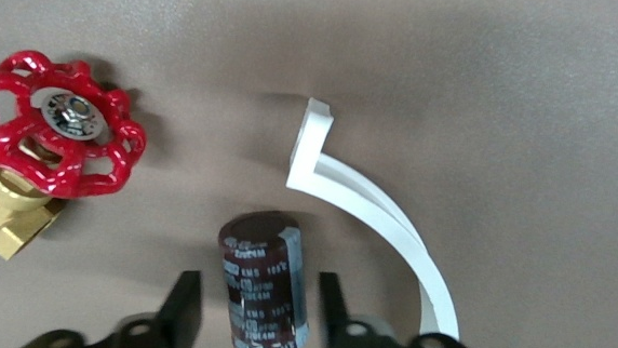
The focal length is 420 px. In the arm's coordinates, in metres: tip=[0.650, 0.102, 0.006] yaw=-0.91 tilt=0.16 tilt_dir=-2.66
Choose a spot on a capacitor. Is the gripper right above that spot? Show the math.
Capacitor: at (260, 242)
Going straight down, the gripper lands at: (258, 308)
Offset right in the picture ~ 0.003 m
Offset up in the picture ~ 0.037 m
Picture right, in the arm's axes = (cos(yaw), sin(yaw)) = (cos(-0.91), sin(-0.91)) = (0.614, -0.790)
Picture up, in the arm's axes = (-sin(yaw), cos(yaw)) = (0.790, 0.614)
Move = offset right * picture right + offset up * picture up = 0.003 * (0.614, -0.790) + 0.037 * (0.790, 0.614) = (0.031, 0.020) m
Target = tip + move = (0.650, 0.102) + (0.031, 0.020) = (0.681, 0.122) m
Length of the move = sqrt(0.031**2 + 0.020**2) = 0.037 m
Lined up (within 0.02 m)? 0.037 >= 0.02, so no
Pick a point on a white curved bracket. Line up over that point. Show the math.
White curved bracket: at (318, 175)
Going straight down, the gripper lands at: (258, 308)
Offset right in the picture ~ 0.022 m
Offset up in the picture ~ 0.060 m
Picture right, in the arm's axes = (cos(yaw), sin(yaw)) = (cos(-0.91), sin(-0.91)) = (0.614, -0.790)
Picture up, in the arm's axes = (-sin(yaw), cos(yaw)) = (0.790, 0.614)
Move = offset right * picture right + offset up * picture up = 0.022 * (0.614, -0.790) + 0.060 * (0.790, 0.614) = (0.061, 0.019) m
Target = tip + move = (0.650, 0.102) + (0.061, 0.019) = (0.711, 0.121) m
Length of the move = sqrt(0.061**2 + 0.019**2) = 0.064 m
Lined up already (within 0.02 m)? 0.064 >= 0.02, so no
